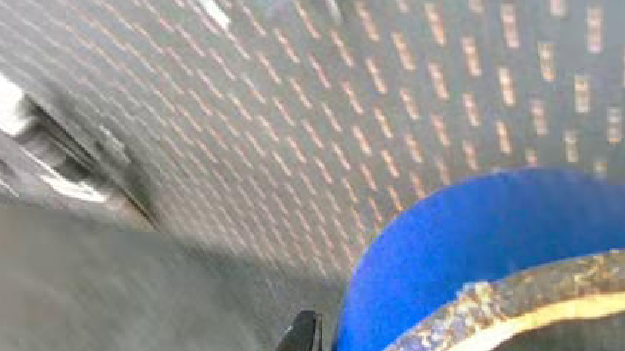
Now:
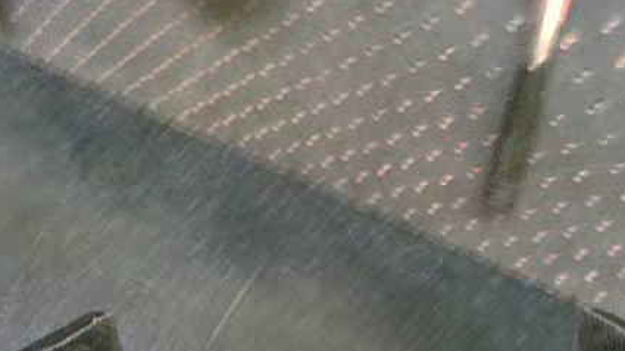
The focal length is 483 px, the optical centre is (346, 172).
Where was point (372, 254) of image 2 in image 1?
out of view
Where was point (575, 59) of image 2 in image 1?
out of view
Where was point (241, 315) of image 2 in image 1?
out of view
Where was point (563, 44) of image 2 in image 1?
out of view
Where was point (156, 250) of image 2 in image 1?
out of view
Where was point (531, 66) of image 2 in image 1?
out of view
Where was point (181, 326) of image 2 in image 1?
out of view
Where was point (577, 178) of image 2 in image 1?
out of view
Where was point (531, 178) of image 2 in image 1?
out of view
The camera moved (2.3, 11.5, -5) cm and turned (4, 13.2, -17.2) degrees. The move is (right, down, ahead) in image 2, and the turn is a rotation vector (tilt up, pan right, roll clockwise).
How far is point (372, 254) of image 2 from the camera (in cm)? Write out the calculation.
Same point in image 1: out of view, so can't triangulate
Estimated depth ≈ 31.6 cm
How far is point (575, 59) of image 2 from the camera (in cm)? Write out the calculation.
Same point in image 1: out of view, so can't triangulate
Estimated depth ≈ 22.1 cm
